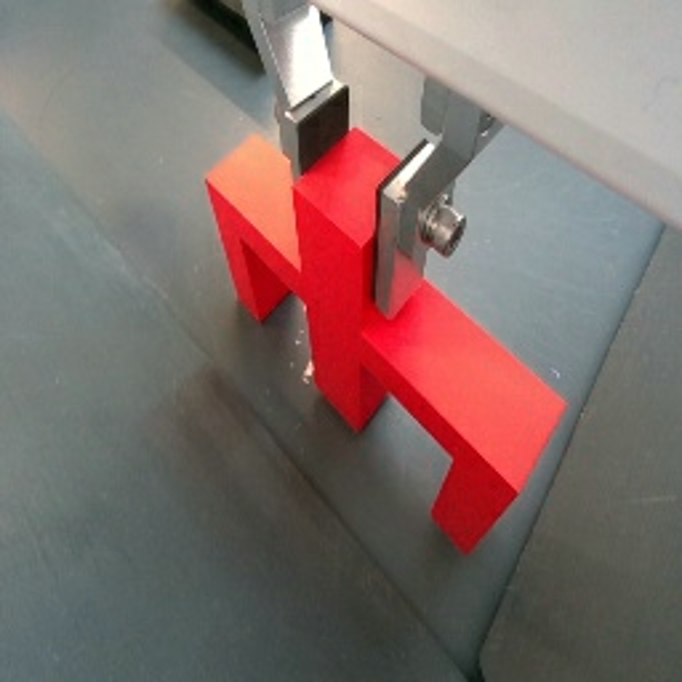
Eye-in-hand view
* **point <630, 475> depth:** 174 millimetres.
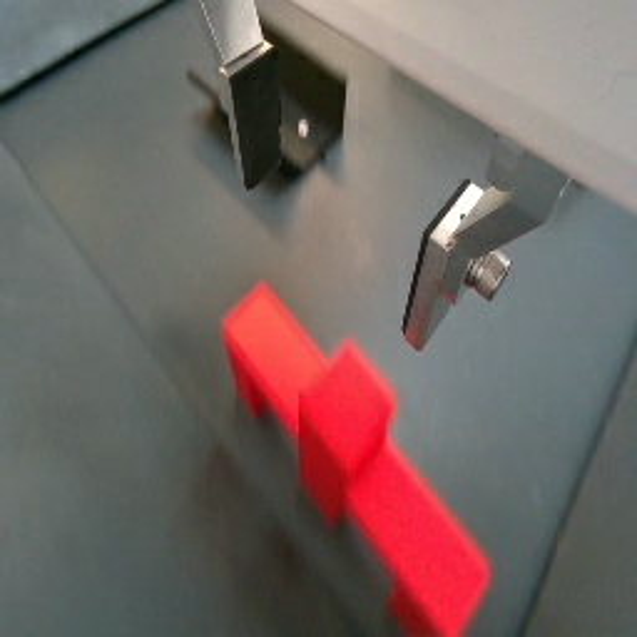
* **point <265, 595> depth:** 200 millimetres.
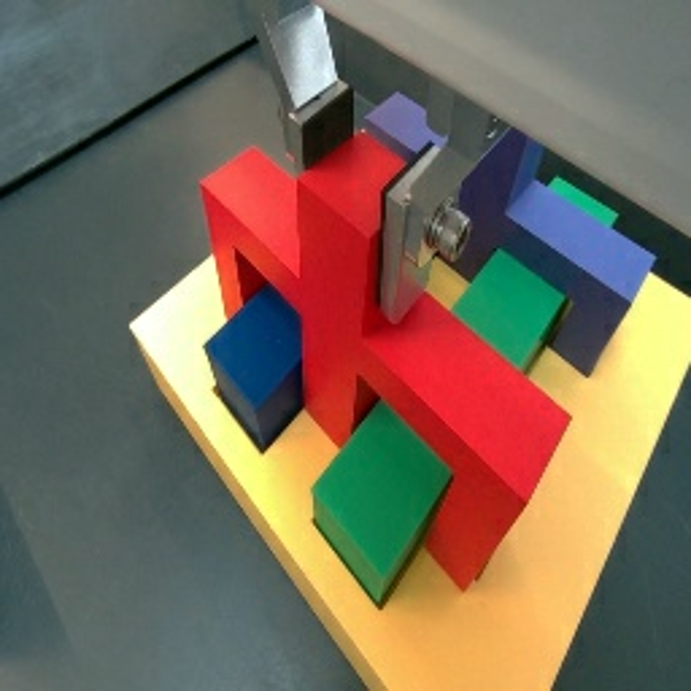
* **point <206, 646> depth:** 208 millimetres.
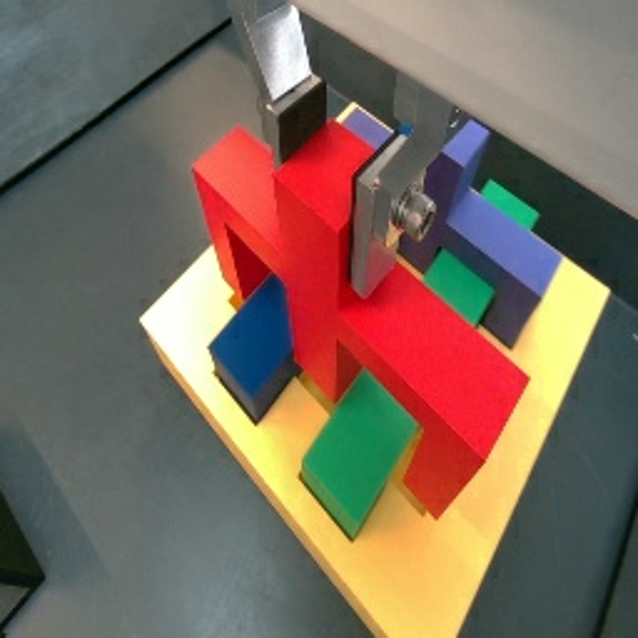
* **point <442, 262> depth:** 243 millimetres.
